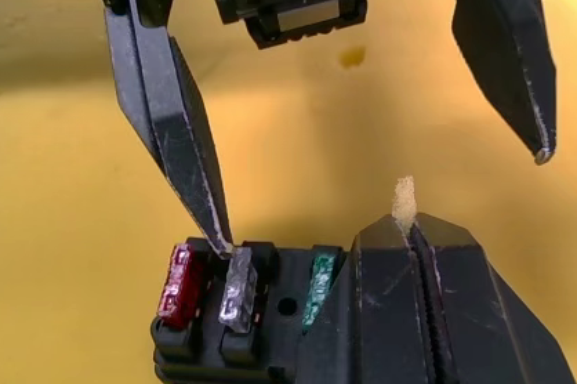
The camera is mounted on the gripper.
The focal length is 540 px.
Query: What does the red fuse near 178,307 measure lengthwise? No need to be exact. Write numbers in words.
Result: Two centimetres.
